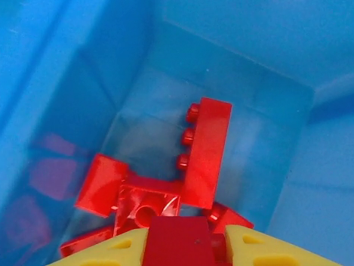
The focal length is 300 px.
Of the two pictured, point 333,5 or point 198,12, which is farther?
point 198,12

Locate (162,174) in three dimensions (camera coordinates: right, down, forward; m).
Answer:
(-0.010, 0.028, 0.199)

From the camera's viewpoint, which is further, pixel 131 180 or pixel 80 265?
pixel 131 180

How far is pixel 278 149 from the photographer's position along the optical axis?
211 millimetres

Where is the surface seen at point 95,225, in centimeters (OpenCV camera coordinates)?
(-5.1, 5.8, 18.7)

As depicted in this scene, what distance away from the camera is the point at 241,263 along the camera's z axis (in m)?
0.067

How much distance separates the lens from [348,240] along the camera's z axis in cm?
14.1

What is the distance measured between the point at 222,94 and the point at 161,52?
2.07 inches

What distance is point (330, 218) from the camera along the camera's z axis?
0.519 ft

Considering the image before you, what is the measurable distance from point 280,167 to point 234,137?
0.040 m

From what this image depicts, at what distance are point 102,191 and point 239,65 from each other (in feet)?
0.426

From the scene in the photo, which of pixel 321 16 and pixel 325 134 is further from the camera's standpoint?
pixel 325 134

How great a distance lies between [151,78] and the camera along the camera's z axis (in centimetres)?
20.7

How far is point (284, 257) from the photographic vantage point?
70mm

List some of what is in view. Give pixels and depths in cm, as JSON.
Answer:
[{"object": "red brick", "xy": [178, 260], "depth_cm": 7.0}]

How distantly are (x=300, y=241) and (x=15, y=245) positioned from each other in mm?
149

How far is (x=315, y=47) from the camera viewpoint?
181mm

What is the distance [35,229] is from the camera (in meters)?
0.129
